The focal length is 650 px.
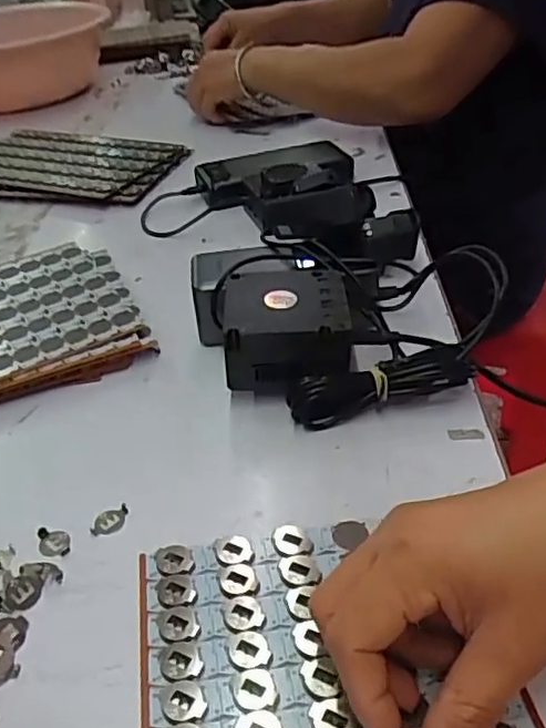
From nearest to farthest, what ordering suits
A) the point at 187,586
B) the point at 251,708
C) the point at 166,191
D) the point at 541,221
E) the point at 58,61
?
the point at 251,708 → the point at 187,586 → the point at 166,191 → the point at 541,221 → the point at 58,61

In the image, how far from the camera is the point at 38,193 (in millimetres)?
718

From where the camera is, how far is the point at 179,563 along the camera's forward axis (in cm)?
31.6

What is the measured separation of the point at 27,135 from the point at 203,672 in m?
0.789

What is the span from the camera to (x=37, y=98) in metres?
1.057

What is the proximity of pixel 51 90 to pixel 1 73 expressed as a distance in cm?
9.0

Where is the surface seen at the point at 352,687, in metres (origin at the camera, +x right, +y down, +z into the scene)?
(0.029, 0.119, 0.233)

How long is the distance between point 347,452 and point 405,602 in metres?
0.155

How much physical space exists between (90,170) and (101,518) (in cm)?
51.5

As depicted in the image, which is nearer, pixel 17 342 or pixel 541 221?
pixel 17 342

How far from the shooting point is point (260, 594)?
302 mm

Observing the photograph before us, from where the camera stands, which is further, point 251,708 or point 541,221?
point 541,221

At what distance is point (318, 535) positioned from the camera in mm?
330

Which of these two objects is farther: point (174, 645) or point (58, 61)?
point (58, 61)

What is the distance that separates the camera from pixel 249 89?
82.3 centimetres

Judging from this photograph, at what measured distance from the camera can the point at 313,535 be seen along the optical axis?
13.00 inches

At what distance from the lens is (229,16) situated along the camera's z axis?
107.9cm

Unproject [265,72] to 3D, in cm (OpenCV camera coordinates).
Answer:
(-1.0, -33.5, 77.8)

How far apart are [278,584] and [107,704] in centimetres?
9.2

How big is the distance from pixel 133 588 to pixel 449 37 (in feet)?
2.038

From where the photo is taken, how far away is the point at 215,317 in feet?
1.487

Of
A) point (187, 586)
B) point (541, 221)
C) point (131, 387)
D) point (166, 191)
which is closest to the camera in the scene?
point (187, 586)

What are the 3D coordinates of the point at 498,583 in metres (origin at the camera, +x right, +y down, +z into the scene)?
(0.079, 0.077, 0.227)
